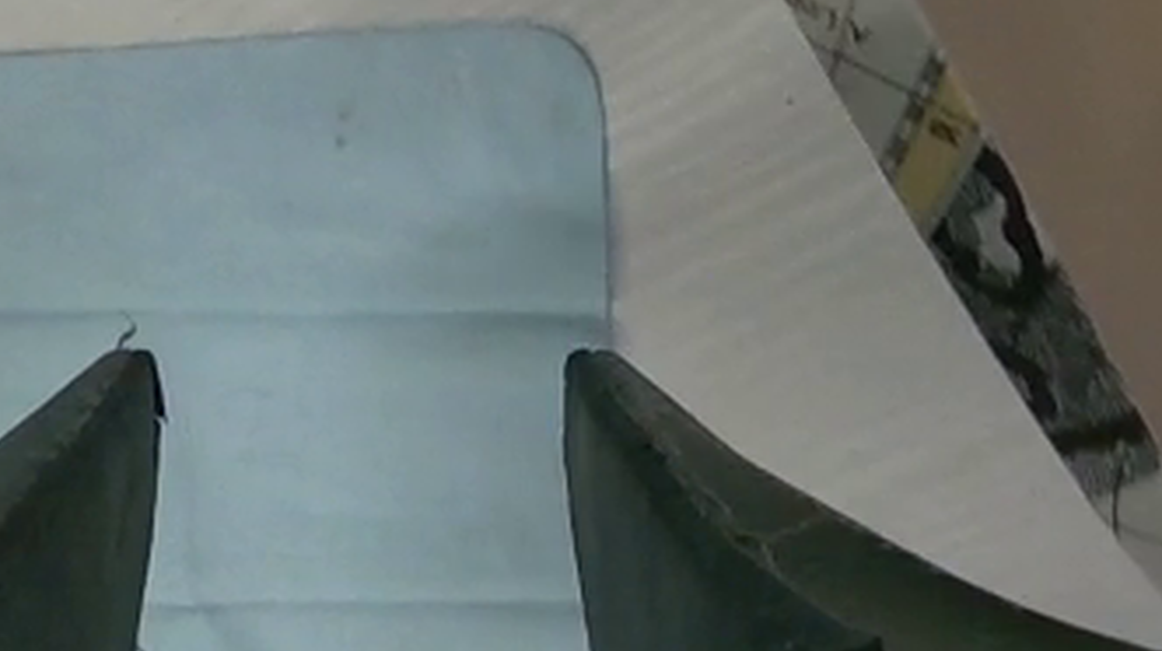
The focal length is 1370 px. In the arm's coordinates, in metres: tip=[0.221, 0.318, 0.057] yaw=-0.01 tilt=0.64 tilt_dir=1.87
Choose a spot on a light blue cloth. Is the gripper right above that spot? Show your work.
Light blue cloth: at (351, 236)
Going straight down, the gripper lands at: (431, 255)
Gap right in the image ≈ -0.011 m
Gap up in the image ≈ 0.003 m
Image right, in the arm's axes = (cos(yaw), sin(yaw)) = (cos(-0.01), sin(-0.01)) = (1.000, -0.010)
Image up, in the arm's axes = (-sin(yaw), cos(yaw)) = (0.010, 1.000)
Move = gap right × image right + gap up × image up = -0.011 × (1.000, -0.010) + 0.003 × (0.010, 1.000) = (-0.011, 0.003) m
New position = tip + move = (0.221, 0.318) + (-0.011, 0.003) = (0.210, 0.321) m
Length of the move = √((-0.011)² + 0.003²) = 0.011 m
Lined up (within 0.02 m)? 0.011 < 0.02, so yes
